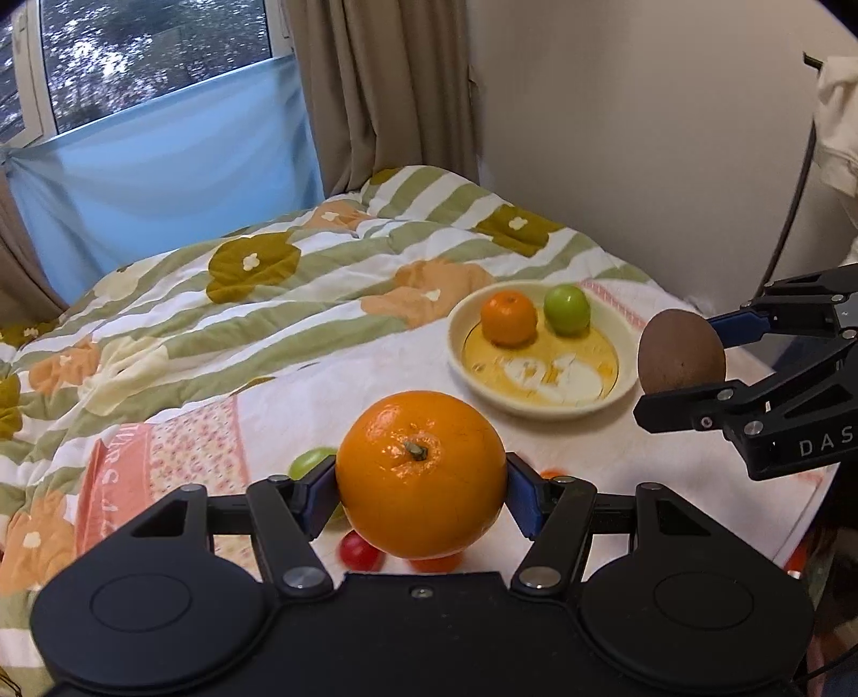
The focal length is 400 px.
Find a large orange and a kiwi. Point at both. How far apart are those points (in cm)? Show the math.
Large orange: pixel (421, 463), depth ≈ 12.2 cm
Kiwi: pixel (680, 351), depth ≈ 15.4 cm
Gap across the image ≈ 12.3 cm
Depth gap = 15.4 − 12.2 = 3.2 cm
Distance = √(gap across the image² + depth gap²) = √(12.3² + 3.2²) = 12.7 cm
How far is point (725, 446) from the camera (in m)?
0.300
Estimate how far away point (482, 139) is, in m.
1.373
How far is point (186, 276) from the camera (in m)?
0.922
